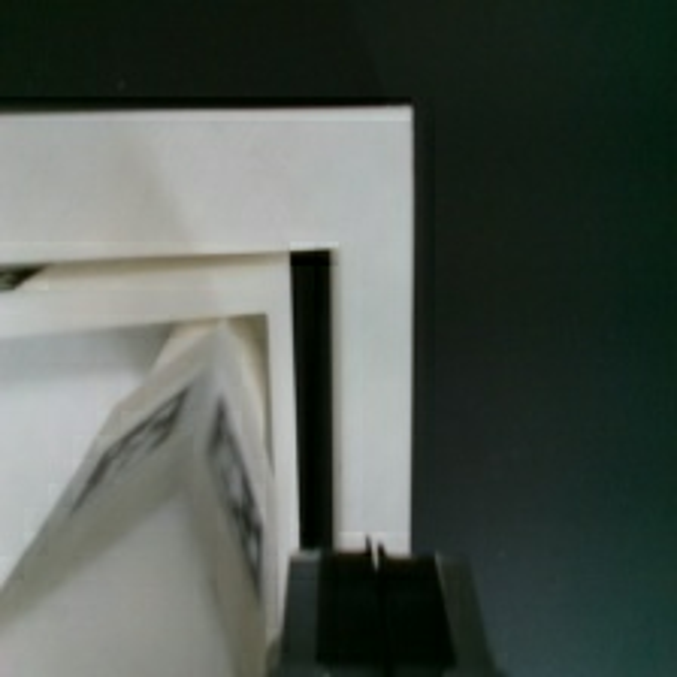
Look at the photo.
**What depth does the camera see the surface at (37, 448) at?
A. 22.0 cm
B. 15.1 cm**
B

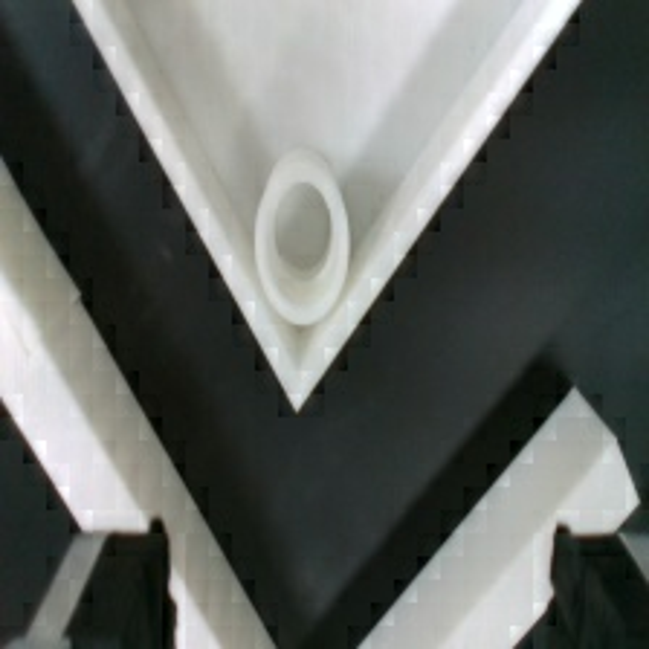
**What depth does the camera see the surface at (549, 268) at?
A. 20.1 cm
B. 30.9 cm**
A

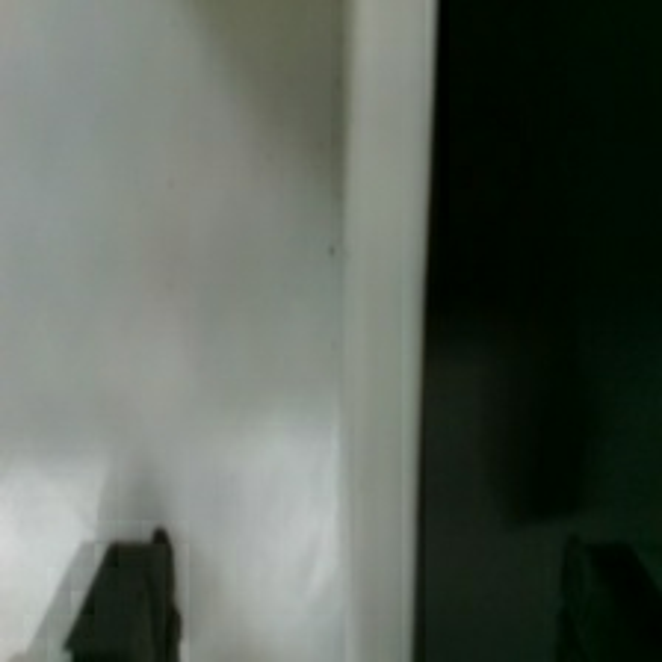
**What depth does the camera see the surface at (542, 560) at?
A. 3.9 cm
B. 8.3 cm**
B

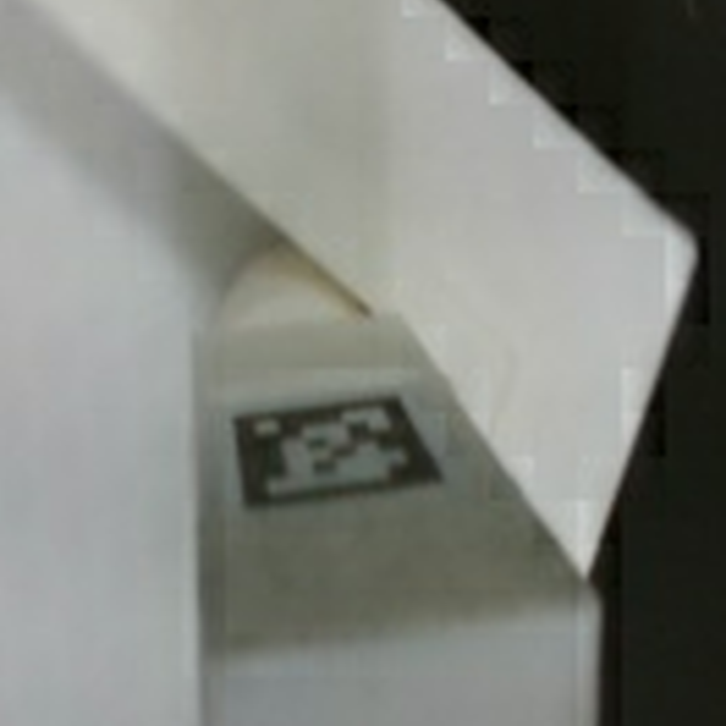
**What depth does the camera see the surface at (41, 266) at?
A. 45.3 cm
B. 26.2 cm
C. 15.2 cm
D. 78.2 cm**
C

